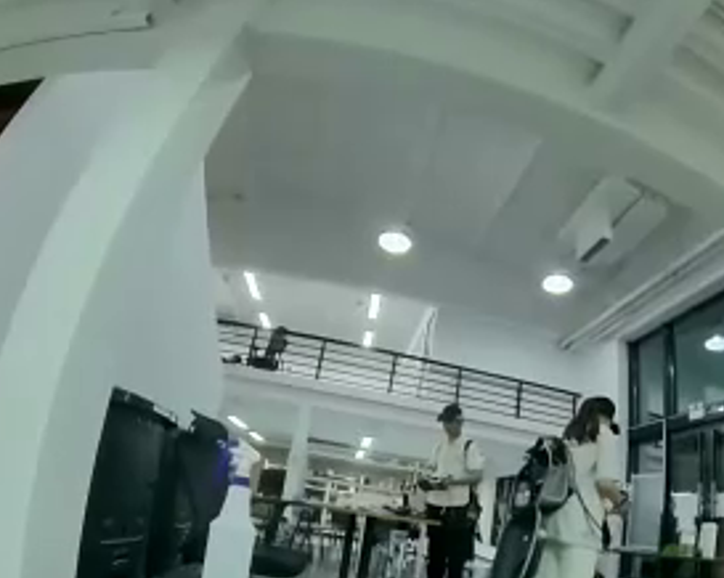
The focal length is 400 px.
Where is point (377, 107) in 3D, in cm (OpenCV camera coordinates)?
(16.4, -233.6, 532.8)

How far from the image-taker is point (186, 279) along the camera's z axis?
10.709ft

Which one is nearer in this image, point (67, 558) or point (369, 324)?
point (67, 558)

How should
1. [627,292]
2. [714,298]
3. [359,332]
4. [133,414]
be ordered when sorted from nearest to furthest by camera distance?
1. [133,414]
2. [714,298]
3. [627,292]
4. [359,332]

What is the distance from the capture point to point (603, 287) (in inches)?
253.67

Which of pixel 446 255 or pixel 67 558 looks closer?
pixel 67 558

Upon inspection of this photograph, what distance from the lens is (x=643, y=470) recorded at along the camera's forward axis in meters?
4.91

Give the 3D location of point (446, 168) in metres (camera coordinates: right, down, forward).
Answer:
(1.144, -1.729, 5.805)

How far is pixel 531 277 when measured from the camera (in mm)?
6801

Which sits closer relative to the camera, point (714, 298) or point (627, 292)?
point (714, 298)

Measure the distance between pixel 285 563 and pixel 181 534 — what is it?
584 mm

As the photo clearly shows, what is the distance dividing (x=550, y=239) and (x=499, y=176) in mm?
1374

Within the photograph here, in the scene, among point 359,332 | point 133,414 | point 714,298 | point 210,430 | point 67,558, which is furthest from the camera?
point 359,332

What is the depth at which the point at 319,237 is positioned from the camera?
737.9 centimetres

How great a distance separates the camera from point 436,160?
5.74m

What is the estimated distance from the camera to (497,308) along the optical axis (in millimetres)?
7355

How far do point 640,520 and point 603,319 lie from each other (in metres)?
3.48

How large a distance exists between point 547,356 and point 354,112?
5.30 meters

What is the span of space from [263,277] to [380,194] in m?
3.15

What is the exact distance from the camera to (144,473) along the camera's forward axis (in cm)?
138.9

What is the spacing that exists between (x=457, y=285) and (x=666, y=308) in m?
3.56

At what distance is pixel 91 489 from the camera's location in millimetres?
1073

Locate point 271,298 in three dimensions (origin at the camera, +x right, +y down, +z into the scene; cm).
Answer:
(-178.9, 14.6, 820.5)
